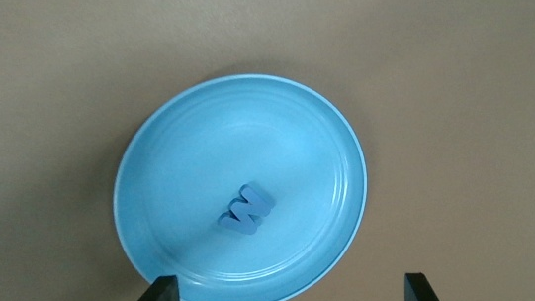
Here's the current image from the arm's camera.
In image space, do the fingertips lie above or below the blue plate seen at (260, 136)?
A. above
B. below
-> B.
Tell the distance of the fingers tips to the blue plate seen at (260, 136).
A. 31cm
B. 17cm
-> B.
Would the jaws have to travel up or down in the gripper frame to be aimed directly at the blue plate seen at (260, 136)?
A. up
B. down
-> A.
